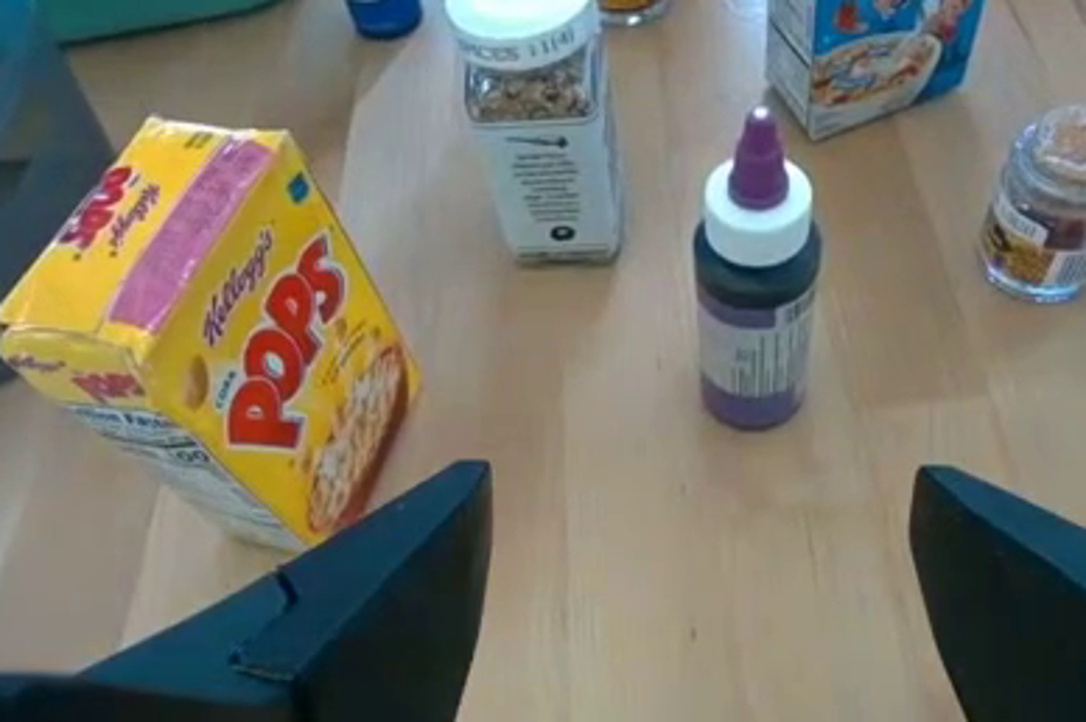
Prompt: A tool is carried from the purple-capped bottle located at (759,233) straight over to the white-capped jar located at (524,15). Does it head left or right in the picture?
Response: left

Prompt: To bring the white-capped jar toward the purple-capped bottle located at (759,233), should the gripper drag it leftward in the image?
Response: no

Prompt: After exchanging the two side halves of this picture, would the right half contain the yellow box located at (194,323)?
Response: yes

